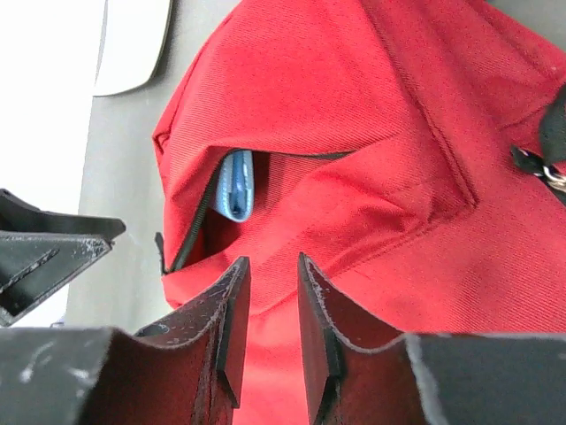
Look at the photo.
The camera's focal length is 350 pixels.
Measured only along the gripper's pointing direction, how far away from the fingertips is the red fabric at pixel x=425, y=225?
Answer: 0.021 m
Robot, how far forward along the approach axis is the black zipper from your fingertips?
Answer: 0.054 m
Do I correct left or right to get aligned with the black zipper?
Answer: left
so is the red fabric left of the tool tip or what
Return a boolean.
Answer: false
